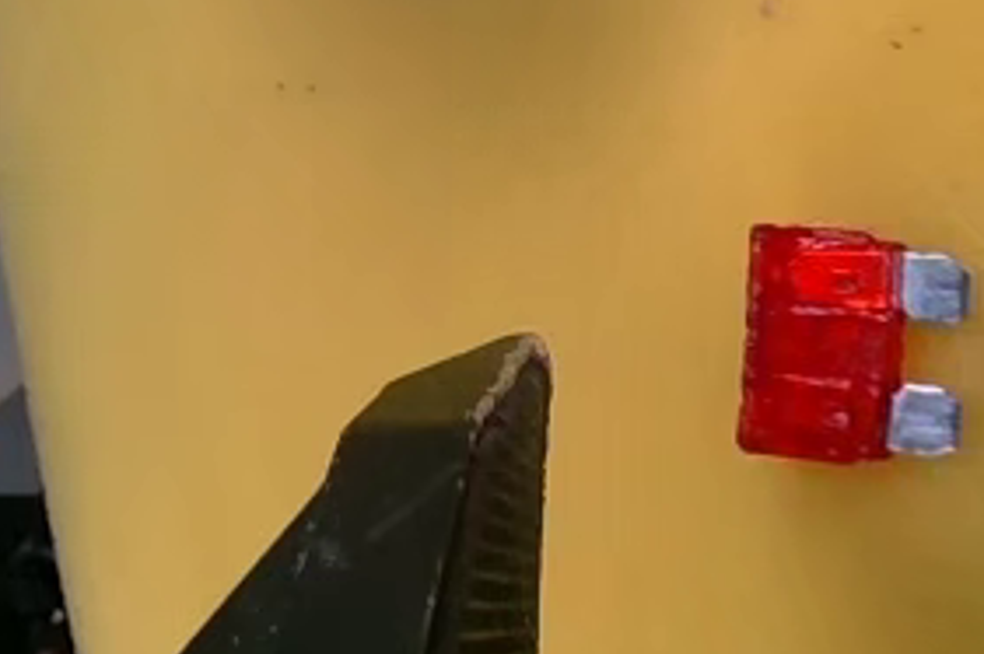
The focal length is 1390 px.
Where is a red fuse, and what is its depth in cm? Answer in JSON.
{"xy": [835, 299], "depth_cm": 10.6}
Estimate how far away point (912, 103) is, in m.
0.108
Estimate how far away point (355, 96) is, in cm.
16.1
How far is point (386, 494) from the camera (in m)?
0.073
